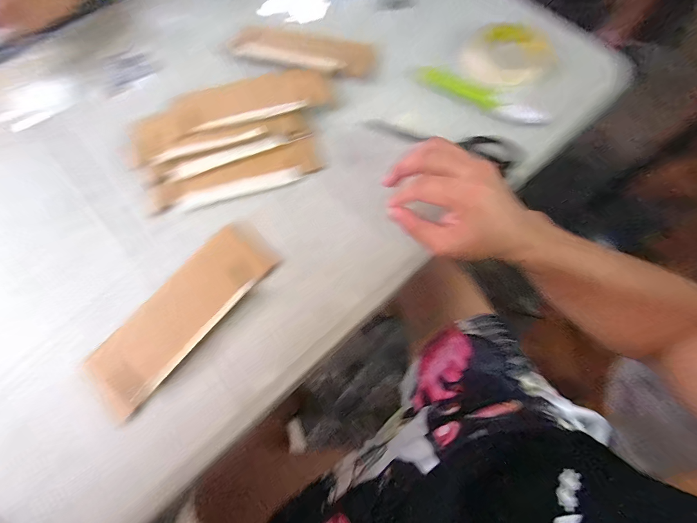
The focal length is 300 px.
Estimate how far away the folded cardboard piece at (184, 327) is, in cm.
30.2
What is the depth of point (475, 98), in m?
0.35
